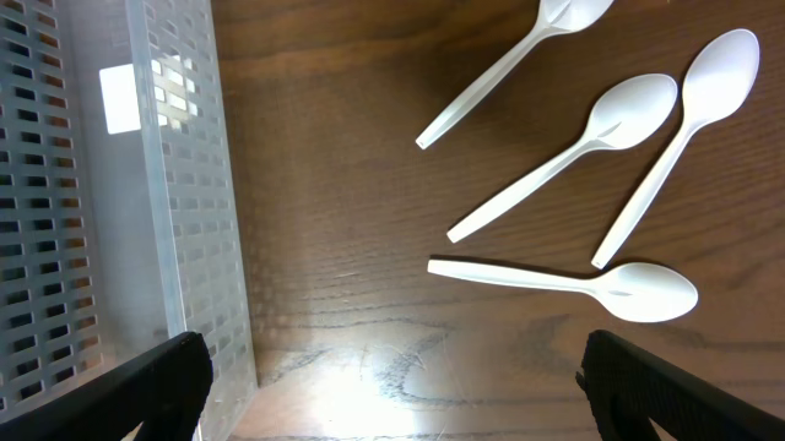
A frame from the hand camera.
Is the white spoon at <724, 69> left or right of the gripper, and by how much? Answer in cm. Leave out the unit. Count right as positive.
+20.0
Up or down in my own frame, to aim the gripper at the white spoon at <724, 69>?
up
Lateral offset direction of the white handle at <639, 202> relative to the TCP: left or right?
right
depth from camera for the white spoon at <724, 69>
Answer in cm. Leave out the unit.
23.6
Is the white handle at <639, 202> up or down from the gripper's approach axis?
down
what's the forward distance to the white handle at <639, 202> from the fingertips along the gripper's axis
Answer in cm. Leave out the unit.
15.6
